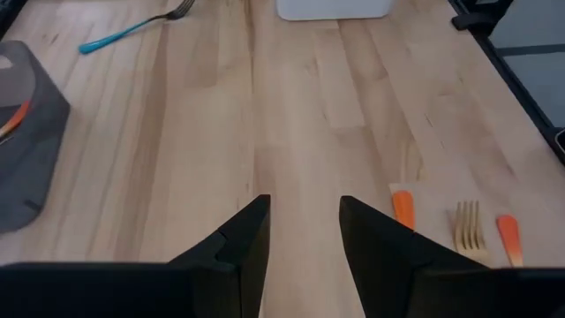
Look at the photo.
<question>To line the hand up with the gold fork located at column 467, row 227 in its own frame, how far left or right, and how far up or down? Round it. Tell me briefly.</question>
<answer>Go 17 centimetres to the right and 10 centimetres down.</answer>
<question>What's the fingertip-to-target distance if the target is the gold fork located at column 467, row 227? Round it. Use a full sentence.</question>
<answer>The gap from the gripper tips to the gold fork located at column 467, row 227 is around 24 centimetres.</answer>
